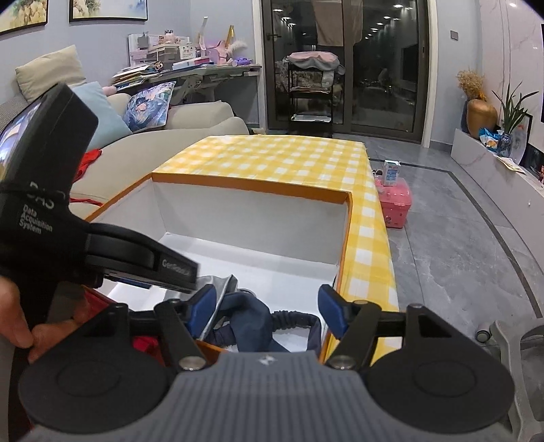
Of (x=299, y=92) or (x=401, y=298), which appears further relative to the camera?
(x=299, y=92)

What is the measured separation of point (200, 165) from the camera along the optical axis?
69.0 cm

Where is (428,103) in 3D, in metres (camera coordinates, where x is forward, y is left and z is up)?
(1.953, -1.598, 1.257)

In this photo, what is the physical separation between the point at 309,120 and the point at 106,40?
6.311 feet

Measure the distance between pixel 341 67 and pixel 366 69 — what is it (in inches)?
12.38

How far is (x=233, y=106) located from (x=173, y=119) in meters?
1.407

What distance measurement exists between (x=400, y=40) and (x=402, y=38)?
0.033 metres

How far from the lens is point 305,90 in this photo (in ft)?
6.989

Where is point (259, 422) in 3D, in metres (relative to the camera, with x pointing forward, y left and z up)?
(0.037, 0.002, -0.035)

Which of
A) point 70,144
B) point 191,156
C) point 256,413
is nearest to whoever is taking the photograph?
point 256,413

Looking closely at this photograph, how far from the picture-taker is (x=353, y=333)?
7.1cm

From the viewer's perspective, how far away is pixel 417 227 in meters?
1.083

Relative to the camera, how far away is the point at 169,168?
2.273ft

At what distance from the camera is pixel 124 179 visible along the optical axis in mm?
685

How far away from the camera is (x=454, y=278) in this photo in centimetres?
80.0

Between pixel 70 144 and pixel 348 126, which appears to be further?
pixel 348 126

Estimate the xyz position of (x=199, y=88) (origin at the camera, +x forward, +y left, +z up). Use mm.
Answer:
(1579, 496, 1011)

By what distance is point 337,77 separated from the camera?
6.908ft

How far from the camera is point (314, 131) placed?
7.811ft

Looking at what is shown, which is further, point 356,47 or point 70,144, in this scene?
point 356,47

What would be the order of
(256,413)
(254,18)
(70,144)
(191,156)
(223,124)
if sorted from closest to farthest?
1. (256,413)
2. (70,144)
3. (191,156)
4. (223,124)
5. (254,18)

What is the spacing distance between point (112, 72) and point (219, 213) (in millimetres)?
1778

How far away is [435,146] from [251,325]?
276.2 centimetres
